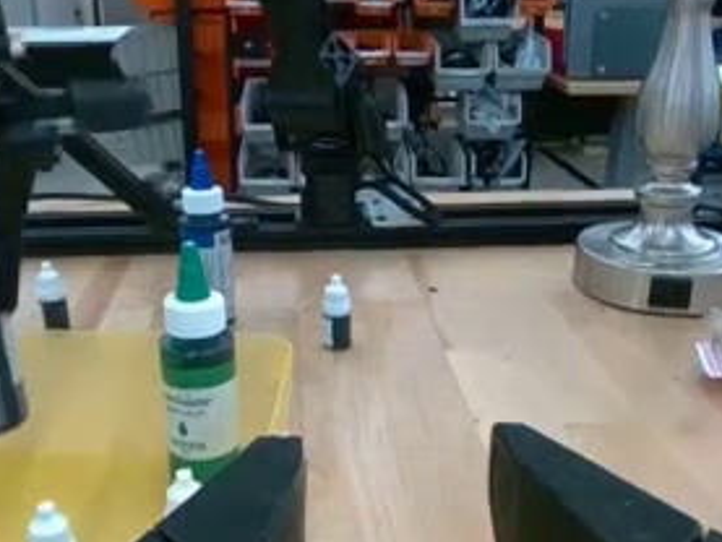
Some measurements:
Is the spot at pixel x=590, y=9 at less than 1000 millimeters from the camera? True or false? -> false
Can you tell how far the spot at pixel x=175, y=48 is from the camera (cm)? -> 259.5
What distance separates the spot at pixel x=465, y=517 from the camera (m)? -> 0.382
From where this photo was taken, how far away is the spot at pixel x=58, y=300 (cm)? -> 55.8
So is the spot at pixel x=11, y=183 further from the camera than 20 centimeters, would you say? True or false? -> true
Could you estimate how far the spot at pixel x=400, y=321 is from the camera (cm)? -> 59.5
